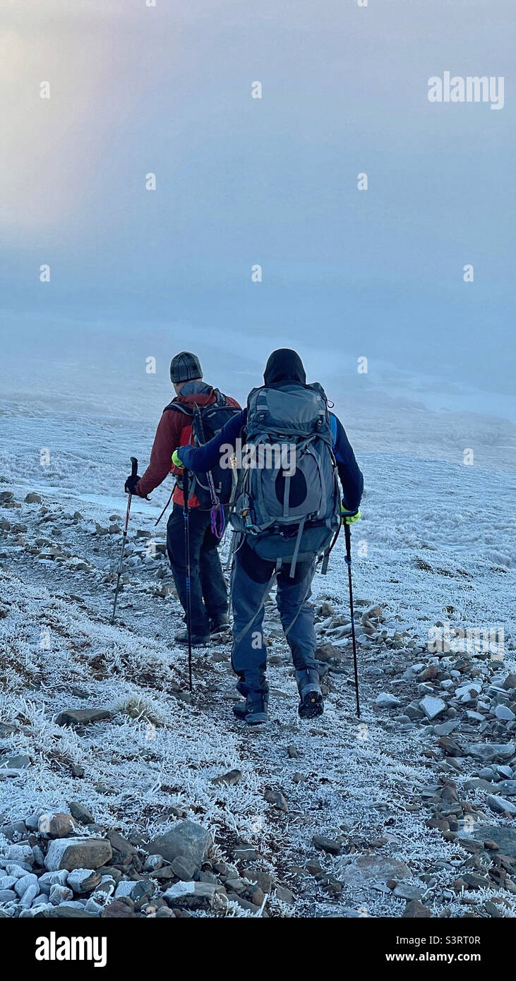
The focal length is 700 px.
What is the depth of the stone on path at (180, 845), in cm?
395.5
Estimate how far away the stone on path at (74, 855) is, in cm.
359.4
